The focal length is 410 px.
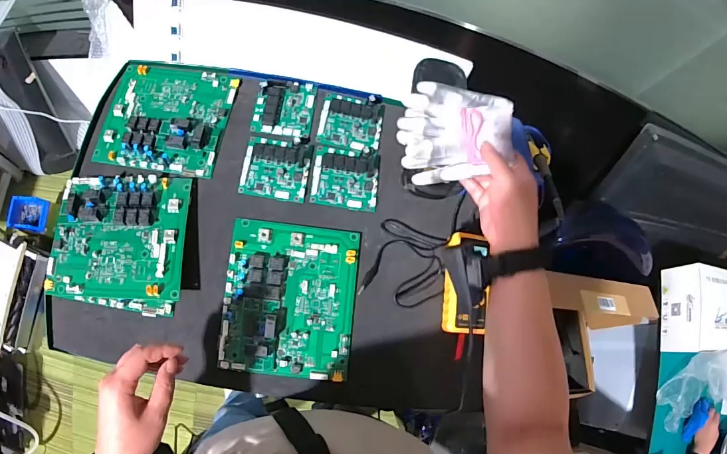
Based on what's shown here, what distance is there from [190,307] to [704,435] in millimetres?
1205

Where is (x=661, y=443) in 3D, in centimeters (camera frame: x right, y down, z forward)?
(73.3, 51.6, 69.4)

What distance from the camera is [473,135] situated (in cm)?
45.3

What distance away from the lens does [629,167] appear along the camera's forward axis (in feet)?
2.660

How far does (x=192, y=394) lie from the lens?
1.206 meters

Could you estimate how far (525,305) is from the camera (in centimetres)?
38.0

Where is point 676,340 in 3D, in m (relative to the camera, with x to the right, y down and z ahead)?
(0.723, 0.248, 0.712)

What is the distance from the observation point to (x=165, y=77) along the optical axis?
563mm

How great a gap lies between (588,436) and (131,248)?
48.45 inches

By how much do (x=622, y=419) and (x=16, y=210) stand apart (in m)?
2.026

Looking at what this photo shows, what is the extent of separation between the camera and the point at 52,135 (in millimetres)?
1110

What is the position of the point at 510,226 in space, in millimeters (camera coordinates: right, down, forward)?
(151, -2, 404)

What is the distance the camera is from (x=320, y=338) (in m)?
0.522

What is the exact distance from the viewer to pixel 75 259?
0.442 metres

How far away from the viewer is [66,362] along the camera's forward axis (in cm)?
115.6

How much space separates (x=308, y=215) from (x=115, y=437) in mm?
380

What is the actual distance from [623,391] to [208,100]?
1258 millimetres

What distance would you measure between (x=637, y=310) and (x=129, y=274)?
0.968 metres
